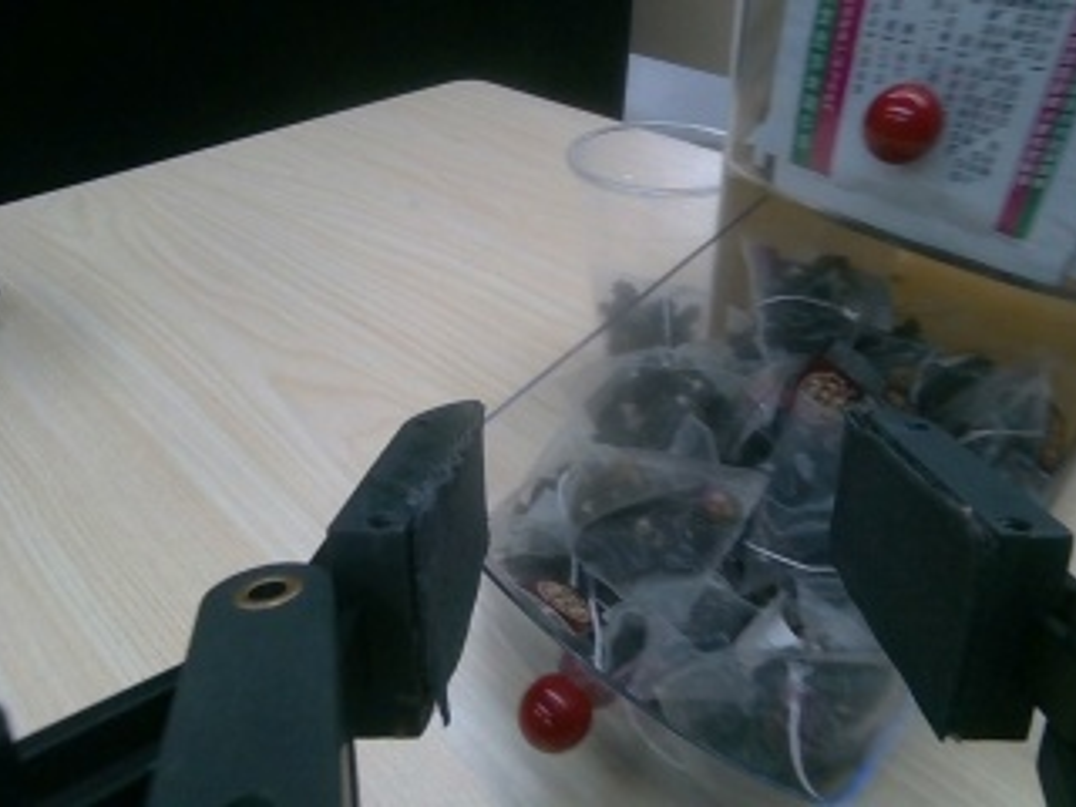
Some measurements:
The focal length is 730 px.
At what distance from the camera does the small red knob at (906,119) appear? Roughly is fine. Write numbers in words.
Sixteen centimetres
